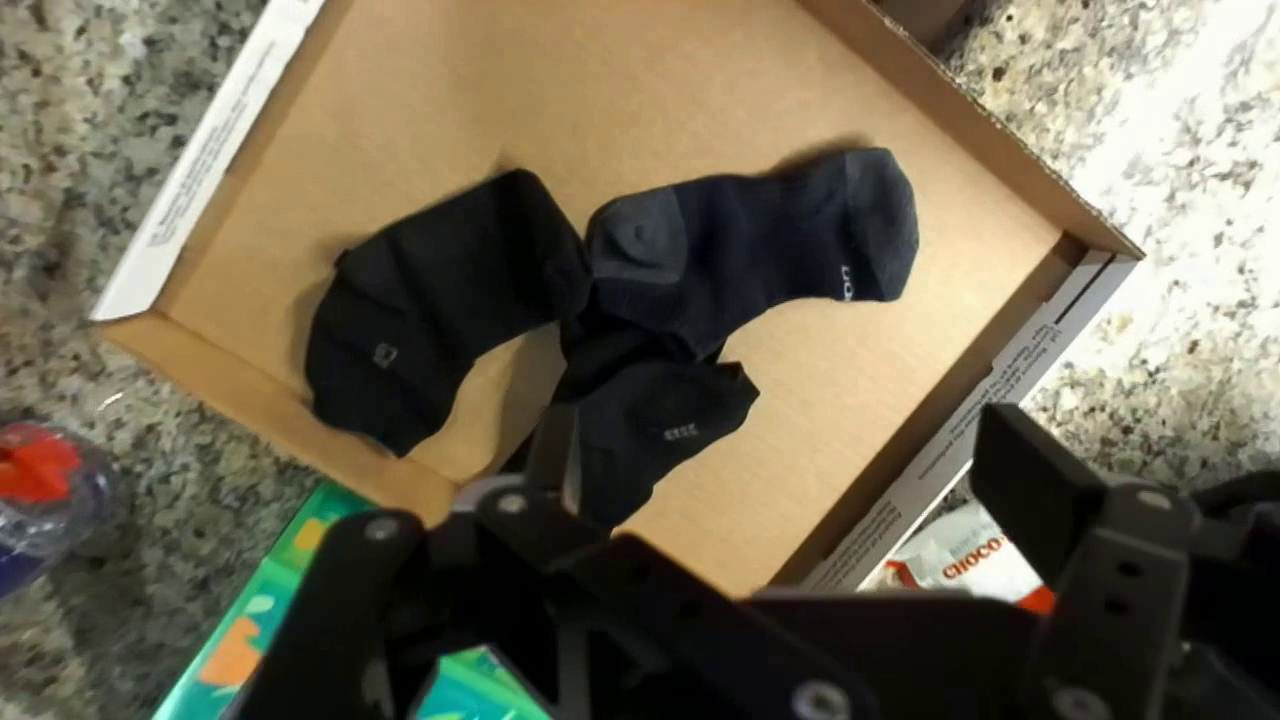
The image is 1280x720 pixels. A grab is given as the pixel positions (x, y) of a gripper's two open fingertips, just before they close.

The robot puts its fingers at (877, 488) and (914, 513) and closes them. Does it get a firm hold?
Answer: Yes

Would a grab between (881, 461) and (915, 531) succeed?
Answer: Yes

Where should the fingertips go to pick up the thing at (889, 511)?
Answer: [[867, 474], [928, 520]]

